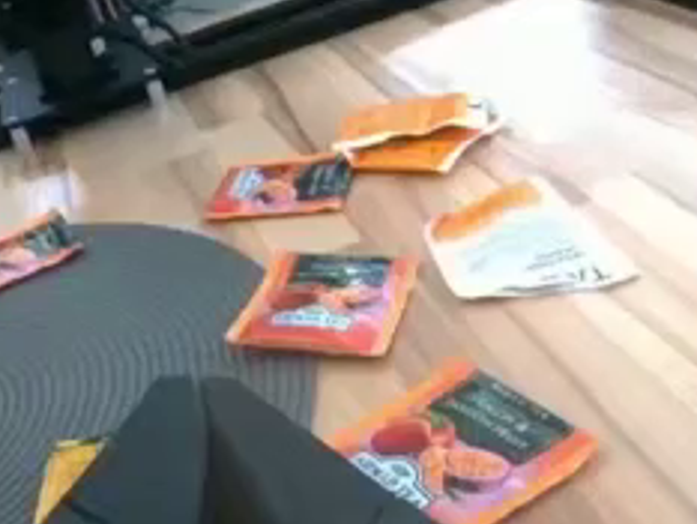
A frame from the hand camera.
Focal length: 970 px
Q: What's the range from the camera to the spot at (548, 342)?
A: It's 38.1 cm away.
Q: What's nearer the camera in this picture, the spot at (255, 522) or the spot at (115, 315)?
A: I'd say the spot at (255, 522).
Q: is the spot at (665, 232) more distant from the lens than the spot at (444, 181)
Write 1 for yes and 0 for no.
A: 0
Q: I'd like to know the distance between the spot at (22, 294) and the spot at (13, 486).
A: About 15.8 cm apart.
Q: Relative to the camera, is the spot at (22, 294) nearer than the spot at (13, 486)? Write 1 for yes and 0 for no.
A: 0
Q: Compute the norm of the vector from the spot at (255, 522) to the spot at (115, 315).
A: About 38.7 cm.
